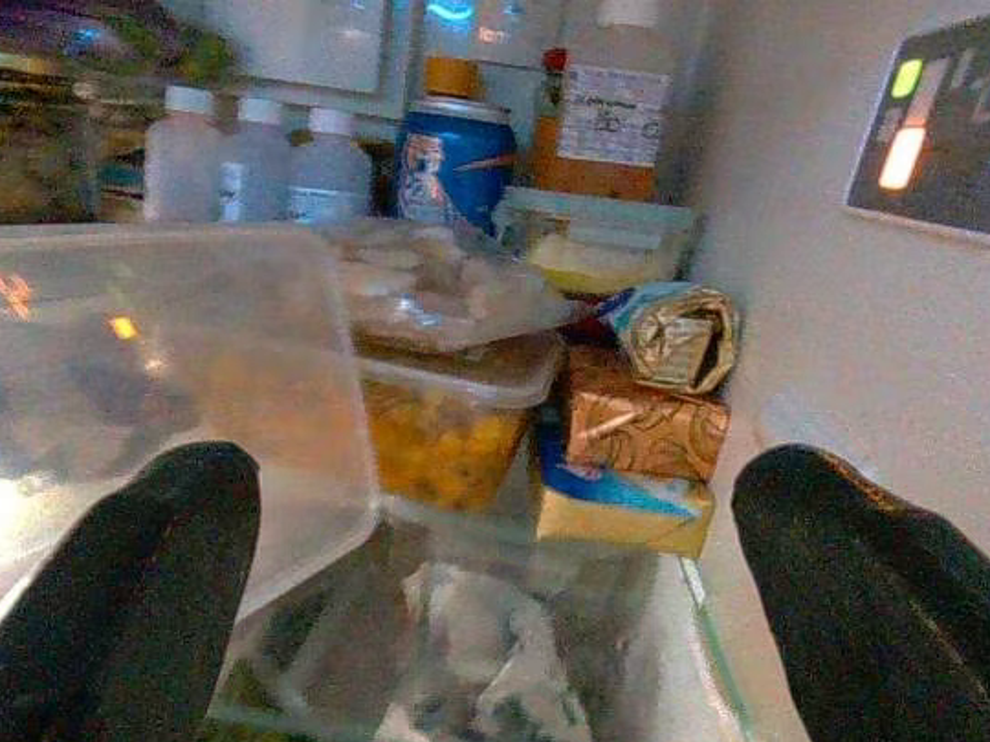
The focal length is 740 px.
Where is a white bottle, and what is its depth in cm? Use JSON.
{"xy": [330, 191], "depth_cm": 40.1}
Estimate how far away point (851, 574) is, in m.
0.075
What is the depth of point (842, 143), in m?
0.227
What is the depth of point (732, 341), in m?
0.290
